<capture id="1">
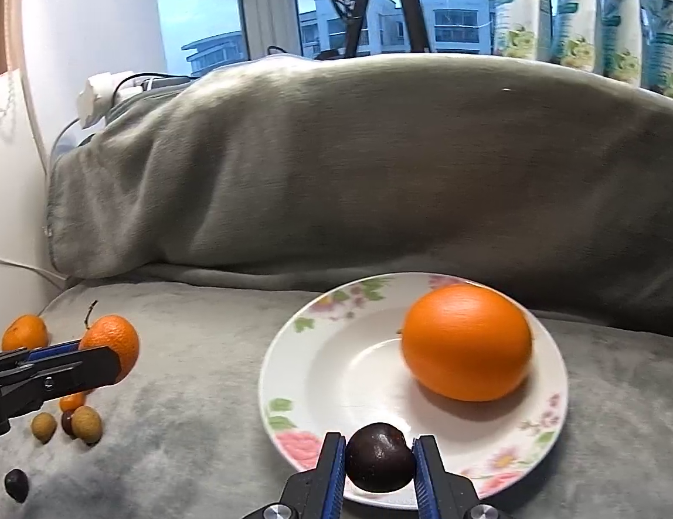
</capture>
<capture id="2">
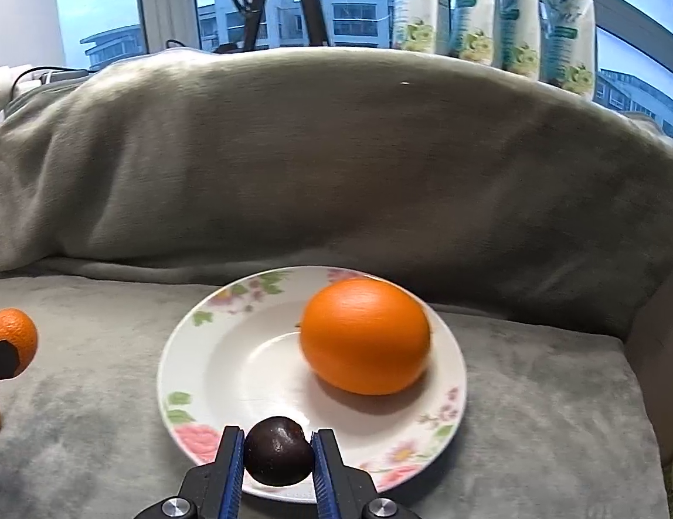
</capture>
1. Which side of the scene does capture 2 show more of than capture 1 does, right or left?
right
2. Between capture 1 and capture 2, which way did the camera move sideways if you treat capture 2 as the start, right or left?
left
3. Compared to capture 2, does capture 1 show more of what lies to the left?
yes
